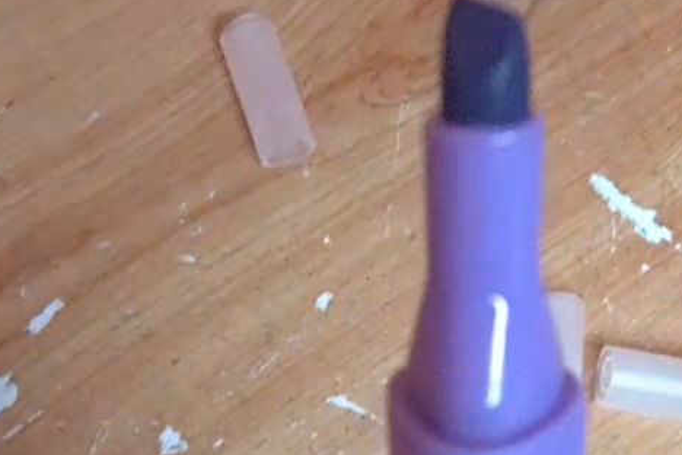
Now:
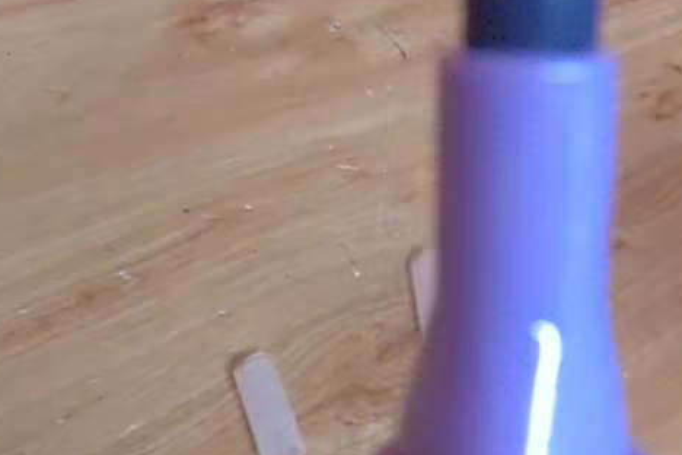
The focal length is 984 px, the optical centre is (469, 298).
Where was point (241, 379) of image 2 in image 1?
[230, 51]
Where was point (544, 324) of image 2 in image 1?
moved
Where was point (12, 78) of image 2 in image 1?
out of view
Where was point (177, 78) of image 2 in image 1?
out of view
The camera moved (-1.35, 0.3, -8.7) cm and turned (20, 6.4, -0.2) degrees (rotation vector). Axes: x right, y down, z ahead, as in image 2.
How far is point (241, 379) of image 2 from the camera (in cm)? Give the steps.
Match in image 1: (230, 51)
Lens distortion: small, but non-square pixels can throw off triangulation
Estimated depth ~ 35.0 cm
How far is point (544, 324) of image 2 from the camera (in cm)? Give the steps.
Match in image 1: it moved, so can't triangulate
Estimated depth ~ 4.5 cm
